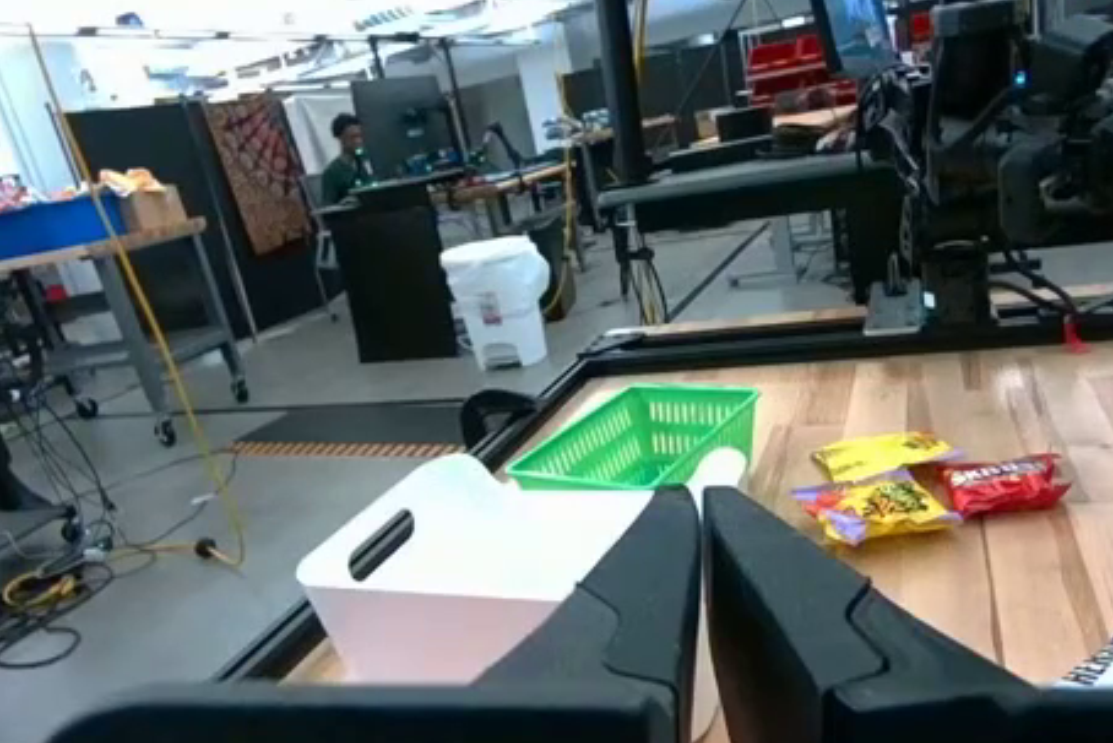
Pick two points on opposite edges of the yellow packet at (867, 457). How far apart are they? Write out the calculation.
Physical size ≈ 8.0 cm
Edge pixels: (822, 466), (944, 442)
Size in the image = sqrt((944 - 822)^2 + (466 - 442)^2) = 124 px
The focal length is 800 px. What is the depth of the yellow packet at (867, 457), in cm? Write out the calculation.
Depth = focal length * physical size / size in the image = 800 * 8.0 / 124 = 51.6 cm
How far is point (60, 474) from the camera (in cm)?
355.7
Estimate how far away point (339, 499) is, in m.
3.028
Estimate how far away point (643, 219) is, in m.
1.219
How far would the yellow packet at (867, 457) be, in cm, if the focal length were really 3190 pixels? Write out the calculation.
Depth = focal length * physical size / size in the image = 3190 * 8.0 / 124 = 205.8 cm
